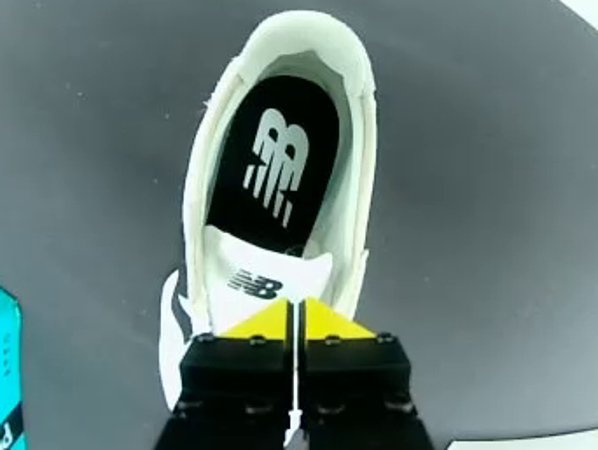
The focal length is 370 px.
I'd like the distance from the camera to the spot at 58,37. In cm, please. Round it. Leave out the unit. 21
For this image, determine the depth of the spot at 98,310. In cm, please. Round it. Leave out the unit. 25
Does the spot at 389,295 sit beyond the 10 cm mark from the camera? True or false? True
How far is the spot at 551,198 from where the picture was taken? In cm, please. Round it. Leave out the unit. 25
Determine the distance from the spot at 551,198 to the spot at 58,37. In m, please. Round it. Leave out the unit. 0.41
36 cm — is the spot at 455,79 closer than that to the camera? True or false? True
